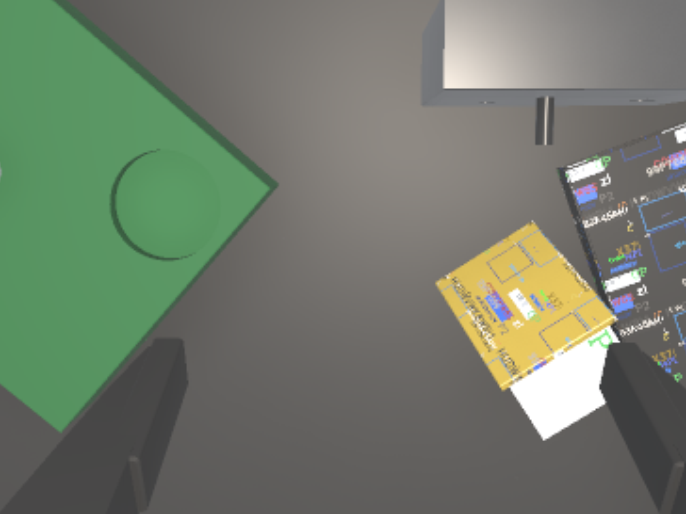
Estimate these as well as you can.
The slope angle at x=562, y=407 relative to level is 0°.
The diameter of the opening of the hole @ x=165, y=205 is 51 mm.
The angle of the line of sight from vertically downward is 9°.
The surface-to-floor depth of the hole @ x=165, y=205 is 8 mm.
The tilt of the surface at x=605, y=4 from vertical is 90°.
